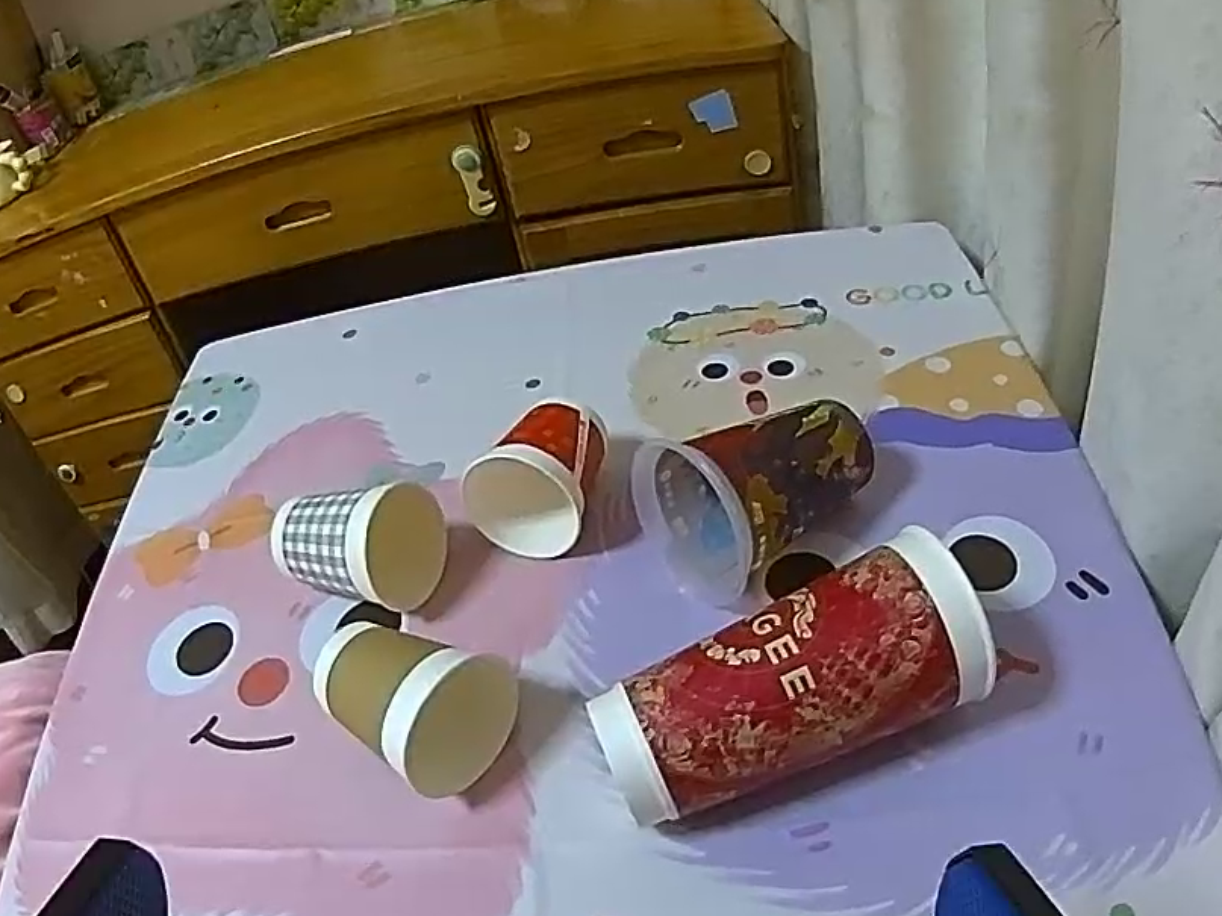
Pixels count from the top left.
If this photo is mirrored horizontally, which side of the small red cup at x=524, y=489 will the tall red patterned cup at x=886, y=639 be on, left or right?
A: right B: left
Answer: B
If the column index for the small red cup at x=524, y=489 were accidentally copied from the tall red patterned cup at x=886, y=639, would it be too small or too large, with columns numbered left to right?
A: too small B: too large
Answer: B
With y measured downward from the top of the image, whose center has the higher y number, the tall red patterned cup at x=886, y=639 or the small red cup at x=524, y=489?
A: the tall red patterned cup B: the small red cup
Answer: A
